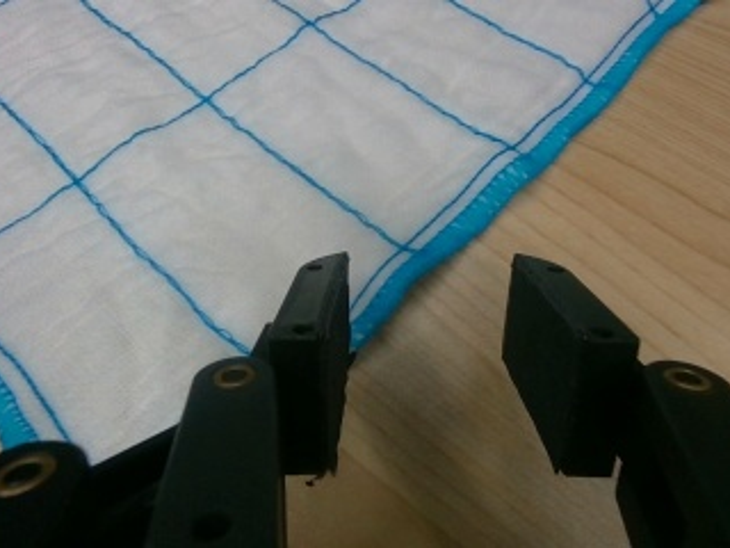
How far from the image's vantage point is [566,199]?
0.461 feet

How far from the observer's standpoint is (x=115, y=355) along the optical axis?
0.12m

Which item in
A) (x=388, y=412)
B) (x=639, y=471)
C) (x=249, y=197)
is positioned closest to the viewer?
(x=639, y=471)

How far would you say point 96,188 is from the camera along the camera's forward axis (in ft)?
0.47

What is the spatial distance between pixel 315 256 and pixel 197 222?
0.04 meters

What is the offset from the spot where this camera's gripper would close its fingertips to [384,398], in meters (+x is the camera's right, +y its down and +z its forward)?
(-0.008, 0.020, 0.003)

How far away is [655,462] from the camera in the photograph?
0.06 meters

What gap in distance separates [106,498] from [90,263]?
0.09m

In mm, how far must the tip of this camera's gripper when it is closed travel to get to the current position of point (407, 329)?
12

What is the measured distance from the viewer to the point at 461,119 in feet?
0.51

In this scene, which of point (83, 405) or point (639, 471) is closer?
point (639, 471)

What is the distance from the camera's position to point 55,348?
12.2 centimetres

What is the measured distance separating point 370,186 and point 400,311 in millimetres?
40

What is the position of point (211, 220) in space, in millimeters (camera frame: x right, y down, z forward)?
(-43, -15, 138)

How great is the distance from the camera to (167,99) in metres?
0.16

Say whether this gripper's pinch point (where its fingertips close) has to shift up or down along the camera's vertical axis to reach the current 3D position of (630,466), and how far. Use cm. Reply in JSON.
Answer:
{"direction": "down", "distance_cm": 1.8}

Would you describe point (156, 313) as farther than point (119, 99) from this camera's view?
No

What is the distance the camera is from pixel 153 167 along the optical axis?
0.484 ft

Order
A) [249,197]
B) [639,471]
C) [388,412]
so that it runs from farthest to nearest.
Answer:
1. [249,197]
2. [388,412]
3. [639,471]

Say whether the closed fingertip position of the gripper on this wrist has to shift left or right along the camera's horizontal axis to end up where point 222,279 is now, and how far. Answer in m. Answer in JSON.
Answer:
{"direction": "left", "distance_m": 0.049}

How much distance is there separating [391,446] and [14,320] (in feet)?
0.32

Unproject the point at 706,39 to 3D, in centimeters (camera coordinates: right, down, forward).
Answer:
(12.2, -8.3, 17.2)

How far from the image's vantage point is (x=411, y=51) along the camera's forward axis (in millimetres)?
170

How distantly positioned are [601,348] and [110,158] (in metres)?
0.14

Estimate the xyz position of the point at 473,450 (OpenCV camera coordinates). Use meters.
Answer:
(0.024, 0.039, 0.109)

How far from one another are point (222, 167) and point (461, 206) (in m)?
0.07

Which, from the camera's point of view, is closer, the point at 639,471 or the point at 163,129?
the point at 639,471
